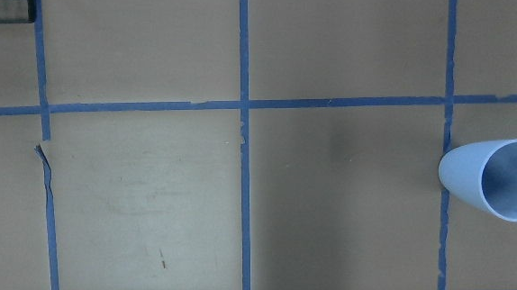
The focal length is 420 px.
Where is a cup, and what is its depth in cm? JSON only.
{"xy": [477, 172], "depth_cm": 39.5}
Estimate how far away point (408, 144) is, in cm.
49.6
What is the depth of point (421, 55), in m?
0.49
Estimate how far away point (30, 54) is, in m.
0.49
